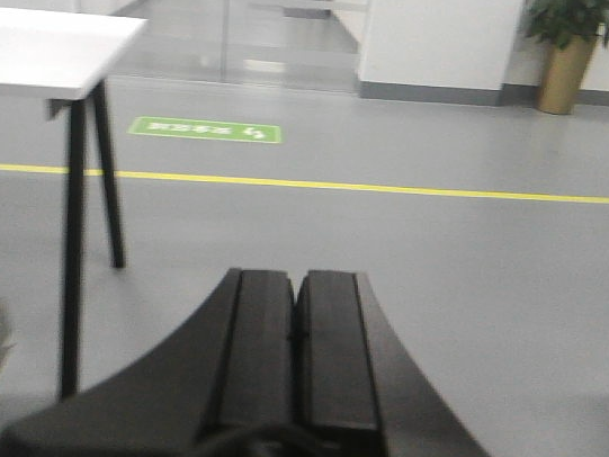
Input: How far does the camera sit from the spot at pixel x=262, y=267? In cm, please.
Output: In this image, the depth of the spot at pixel x=262, y=267 is roughly 180.6 centimeters.
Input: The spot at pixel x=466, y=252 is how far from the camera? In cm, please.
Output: From the lens, the spot at pixel x=466, y=252 is about 201.9 centimeters away.
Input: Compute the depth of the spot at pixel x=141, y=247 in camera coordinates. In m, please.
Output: The z-distance from the camera to the spot at pixel x=141, y=247 is 1.842 meters.
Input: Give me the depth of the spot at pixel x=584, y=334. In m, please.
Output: The spot at pixel x=584, y=334 appears at a camera distance of 1.672 meters.
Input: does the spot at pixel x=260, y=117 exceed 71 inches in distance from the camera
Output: yes
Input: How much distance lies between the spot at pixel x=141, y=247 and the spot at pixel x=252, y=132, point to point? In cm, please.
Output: The distance separating the spot at pixel x=141, y=247 and the spot at pixel x=252, y=132 is roughly 132.8 centimeters.
